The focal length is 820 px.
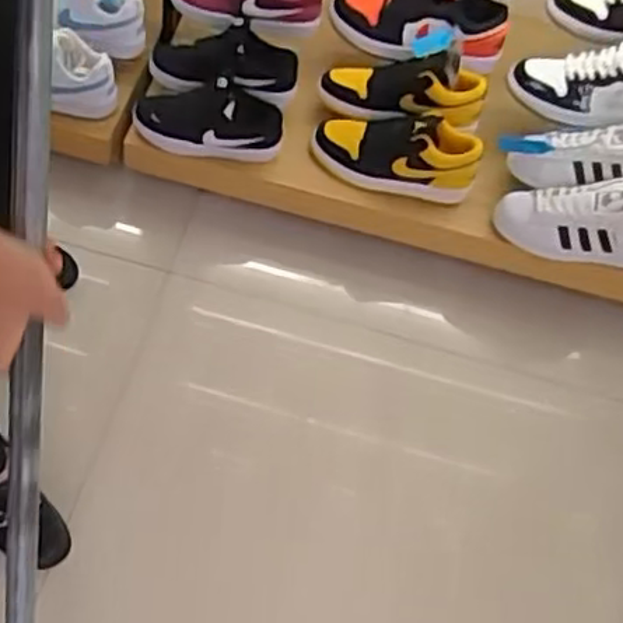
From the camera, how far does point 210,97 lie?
1.33 metres

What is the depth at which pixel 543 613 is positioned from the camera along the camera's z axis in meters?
1.20

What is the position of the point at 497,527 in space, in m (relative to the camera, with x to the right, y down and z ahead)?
(0.282, 0.336, 1.302)

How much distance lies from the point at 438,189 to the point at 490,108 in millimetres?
144

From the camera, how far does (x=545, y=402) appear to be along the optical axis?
1433 mm

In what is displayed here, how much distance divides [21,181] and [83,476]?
73.3 cm

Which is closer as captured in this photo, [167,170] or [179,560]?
[179,560]

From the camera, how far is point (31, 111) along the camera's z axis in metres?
0.53

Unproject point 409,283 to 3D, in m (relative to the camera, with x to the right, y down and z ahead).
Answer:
(0.166, -0.045, 1.530)

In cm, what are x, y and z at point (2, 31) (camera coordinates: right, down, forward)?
(-27.4, -24.7, 72.1)

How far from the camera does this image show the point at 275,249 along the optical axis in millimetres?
1492

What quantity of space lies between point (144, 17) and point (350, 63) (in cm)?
35.0

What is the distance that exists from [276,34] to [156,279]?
45.4 cm

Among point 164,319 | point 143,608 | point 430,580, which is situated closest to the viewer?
point 143,608

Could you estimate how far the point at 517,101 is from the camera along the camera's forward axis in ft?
4.65

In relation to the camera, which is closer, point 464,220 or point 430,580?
point 430,580

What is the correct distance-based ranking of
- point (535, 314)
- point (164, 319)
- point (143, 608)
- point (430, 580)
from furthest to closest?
point (535, 314) → point (164, 319) → point (430, 580) → point (143, 608)

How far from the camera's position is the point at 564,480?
1.35 metres

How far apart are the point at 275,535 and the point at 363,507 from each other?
0.15 m

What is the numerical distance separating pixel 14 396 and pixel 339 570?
2.483 ft

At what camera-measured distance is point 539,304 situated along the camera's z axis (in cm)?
152.6

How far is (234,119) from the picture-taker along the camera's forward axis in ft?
4.41

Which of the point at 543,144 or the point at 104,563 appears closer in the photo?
the point at 104,563
